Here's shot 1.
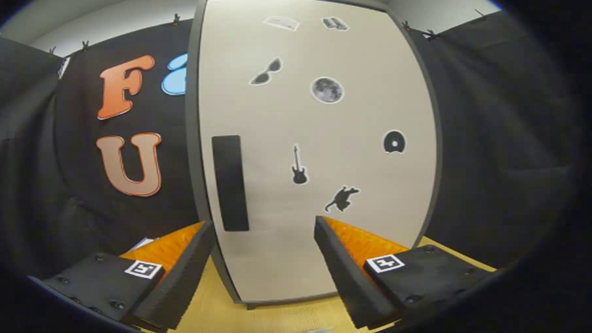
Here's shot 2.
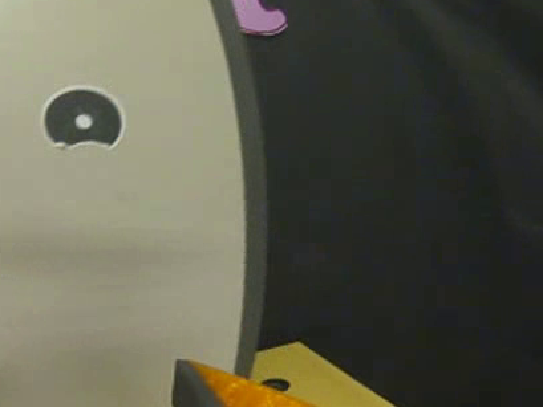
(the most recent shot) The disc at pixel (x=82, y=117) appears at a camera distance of 0.243 meters.
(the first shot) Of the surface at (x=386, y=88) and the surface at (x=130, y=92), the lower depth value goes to the surface at (x=386, y=88).
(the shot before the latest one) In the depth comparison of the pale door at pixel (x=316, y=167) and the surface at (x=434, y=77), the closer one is the pale door at pixel (x=316, y=167).
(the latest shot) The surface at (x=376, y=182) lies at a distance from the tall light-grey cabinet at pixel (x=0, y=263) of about 0.916 meters.
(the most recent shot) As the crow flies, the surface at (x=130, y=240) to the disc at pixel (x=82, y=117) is 0.096 meters.
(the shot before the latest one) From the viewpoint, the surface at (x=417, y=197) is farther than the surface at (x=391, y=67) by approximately 0.045 meters.
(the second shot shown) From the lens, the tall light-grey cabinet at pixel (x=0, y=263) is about 0.230 meters away.
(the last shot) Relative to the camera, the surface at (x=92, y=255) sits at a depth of 0.259 meters.
